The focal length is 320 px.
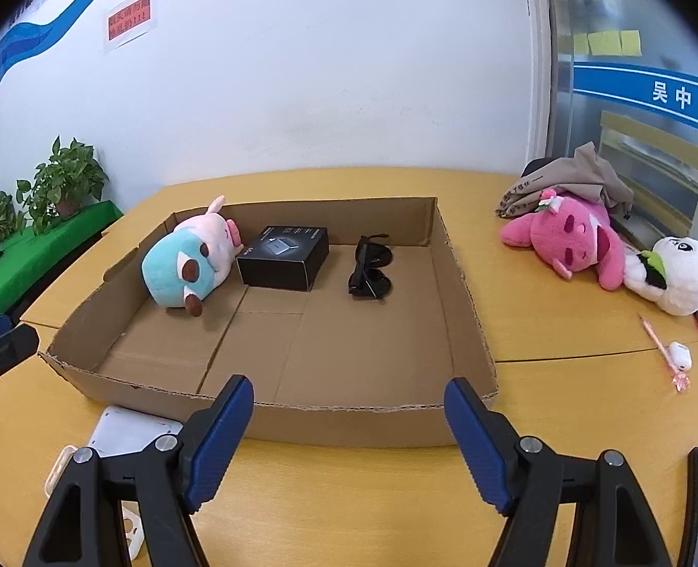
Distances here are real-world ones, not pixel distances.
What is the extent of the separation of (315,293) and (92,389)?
11.64 inches

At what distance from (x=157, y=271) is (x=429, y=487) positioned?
37.2cm

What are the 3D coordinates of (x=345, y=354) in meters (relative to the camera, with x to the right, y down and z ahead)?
(-0.003, 0.073, 0.319)

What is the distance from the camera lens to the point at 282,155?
0.95m

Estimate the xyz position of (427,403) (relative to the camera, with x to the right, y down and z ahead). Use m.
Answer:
(0.071, 0.109, 0.264)

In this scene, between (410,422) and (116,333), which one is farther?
(116,333)

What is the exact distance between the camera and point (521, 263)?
456 millimetres

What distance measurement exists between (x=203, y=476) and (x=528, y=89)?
1.15 metres

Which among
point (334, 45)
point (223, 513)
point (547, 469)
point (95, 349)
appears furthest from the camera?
point (334, 45)

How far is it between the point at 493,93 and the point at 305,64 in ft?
1.94

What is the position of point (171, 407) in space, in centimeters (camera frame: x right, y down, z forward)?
(-14.1, 9.8, 20.6)

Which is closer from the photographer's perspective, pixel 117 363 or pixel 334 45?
pixel 117 363

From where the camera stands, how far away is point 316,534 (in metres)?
0.17

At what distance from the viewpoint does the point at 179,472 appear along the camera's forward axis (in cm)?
6.1

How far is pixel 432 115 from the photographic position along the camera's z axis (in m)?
0.85

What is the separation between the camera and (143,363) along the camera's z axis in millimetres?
307

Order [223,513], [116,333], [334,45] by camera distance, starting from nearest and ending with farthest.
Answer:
[223,513] < [116,333] < [334,45]

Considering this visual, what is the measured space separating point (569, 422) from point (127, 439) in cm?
41.3

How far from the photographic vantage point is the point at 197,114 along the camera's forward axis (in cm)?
86.9

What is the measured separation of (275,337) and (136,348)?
0.19m

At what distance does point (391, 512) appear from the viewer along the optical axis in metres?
0.19

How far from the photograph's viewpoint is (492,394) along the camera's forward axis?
7.26 inches
